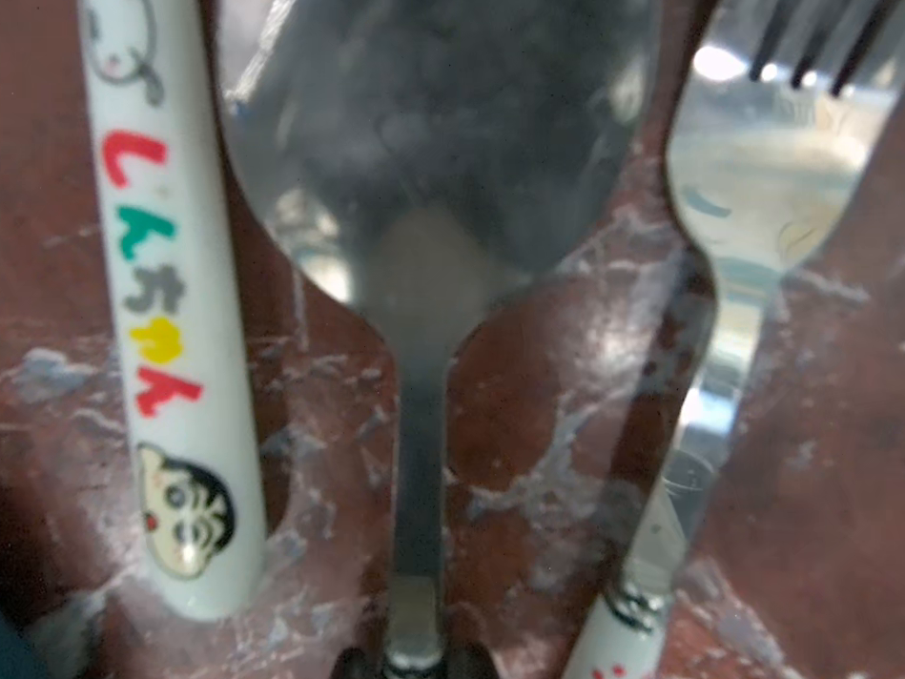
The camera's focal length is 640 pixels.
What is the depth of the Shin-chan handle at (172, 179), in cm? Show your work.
Physical size ≈ 1.3 cm
Edges: (96, 189), (221, 173)
Size in pixels = √((221 - 96)² + (189 - 173)²) = 126 px
Depth = focal length · physical size / size in pixels = 640 · 1.3 / 126 = 6.6 cm
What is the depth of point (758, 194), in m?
0.07
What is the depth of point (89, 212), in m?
0.08
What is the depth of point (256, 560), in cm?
8.5
